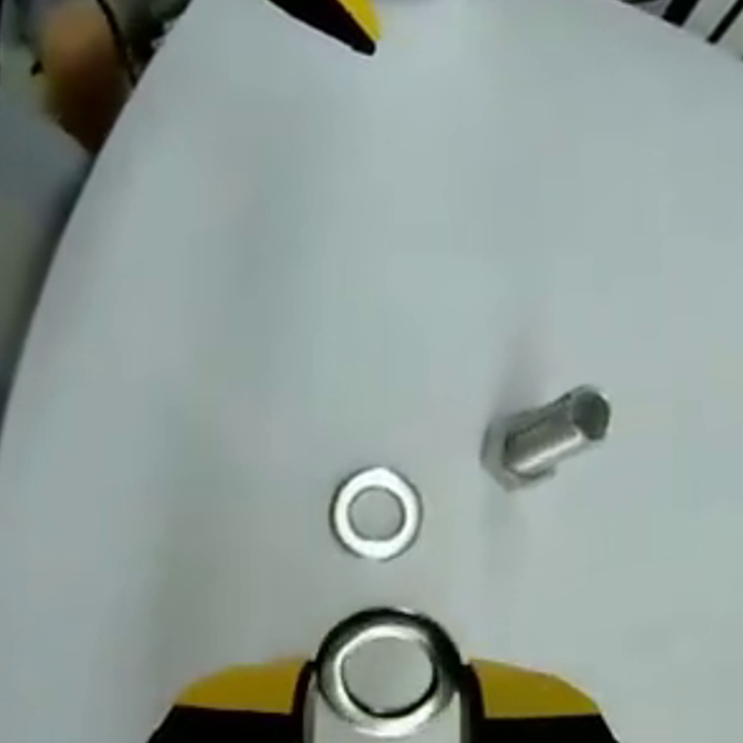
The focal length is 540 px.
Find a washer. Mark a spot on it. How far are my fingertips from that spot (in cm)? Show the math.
Where the fingertips would meet: pixel (383, 676), depth ~ 12.5 cm
Washer: pixel (375, 481), depth ~ 21.0 cm
Ahead = object depth - fingertip depth = 21.0 - 12.5 = 8.5 cm
Right of the fingertips ~ -0.1 cm
Down from the fingertips ~ -4.2 cm
Straight-line distance = sqrt(ahead**2 + right**2 + down**2) = sqrt(8.5**2 + (-0.1)**2 + (-4.2)**2) = 9.5 cm
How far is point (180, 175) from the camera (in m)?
0.235
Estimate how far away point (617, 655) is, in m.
0.204
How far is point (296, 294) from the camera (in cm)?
22.6
